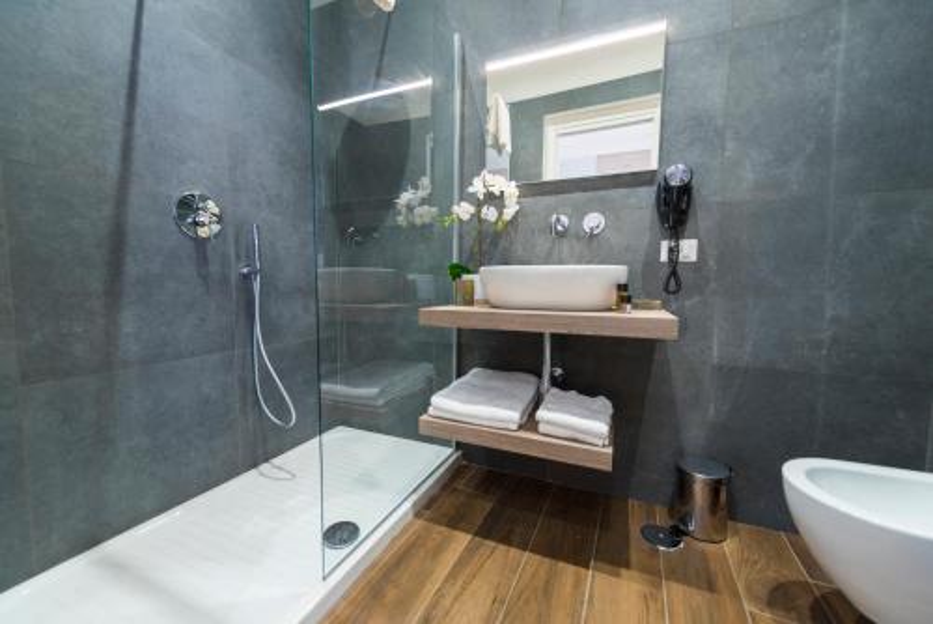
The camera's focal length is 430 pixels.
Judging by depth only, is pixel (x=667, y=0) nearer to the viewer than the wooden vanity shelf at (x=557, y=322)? no
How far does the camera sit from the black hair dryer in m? I'd say 1.50 meters.
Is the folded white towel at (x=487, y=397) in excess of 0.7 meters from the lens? yes
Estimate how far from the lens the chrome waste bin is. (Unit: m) Approximately 1.44 meters.
